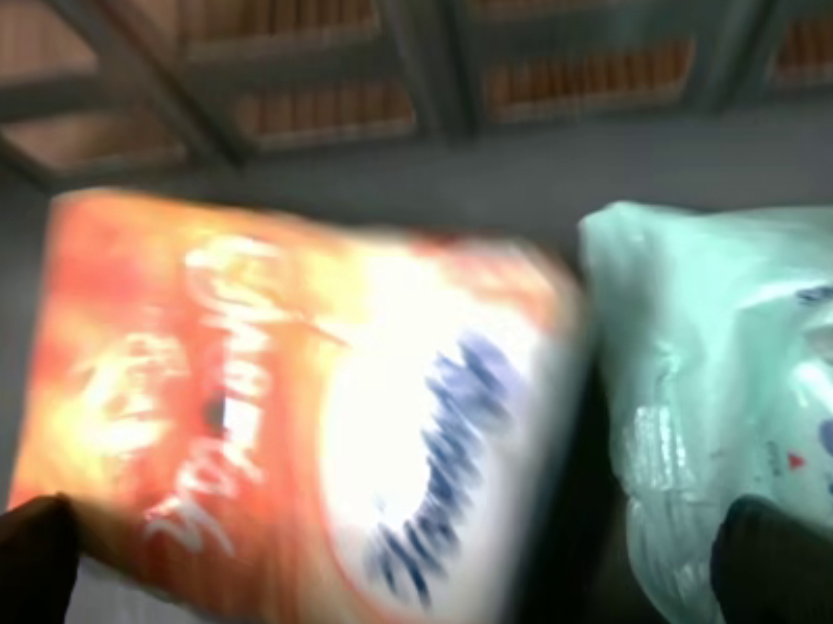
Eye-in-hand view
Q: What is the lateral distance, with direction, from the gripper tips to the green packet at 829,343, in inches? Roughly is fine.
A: It's 2 inches right.
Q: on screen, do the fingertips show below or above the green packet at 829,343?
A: In the picture, the fingertips are below the green packet at 829,343.
